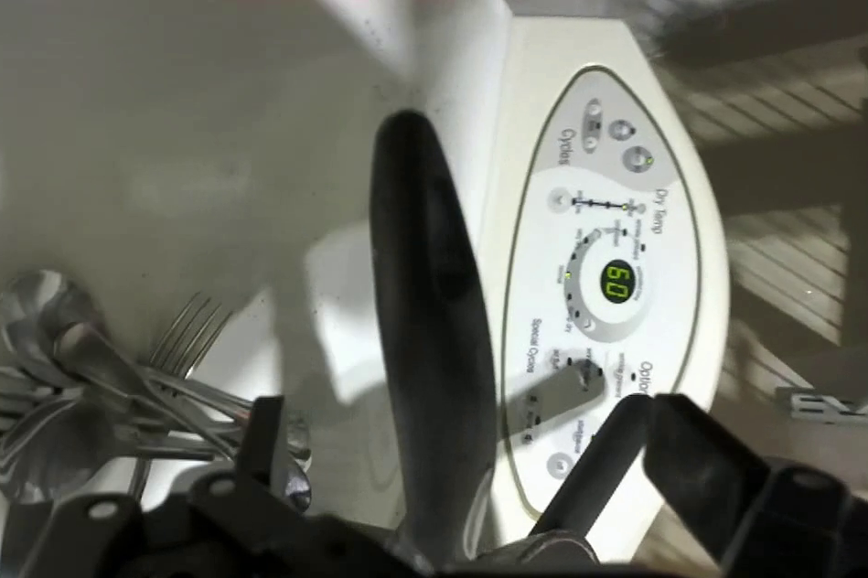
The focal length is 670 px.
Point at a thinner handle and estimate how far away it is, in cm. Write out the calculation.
Pixel: (595, 466)
Edges: (578, 459), (618, 486)
Size in the image = √((618 - 578)² + (486 - 459)²) = 48 px
Physical size ≈ 2.7 cm
Depth = focal length × physical size / size in the image = 670 × 2.7 / 48 = 37.7 cm
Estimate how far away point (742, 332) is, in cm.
69.9
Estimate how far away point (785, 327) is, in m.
0.677
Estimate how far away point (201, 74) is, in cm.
30.1
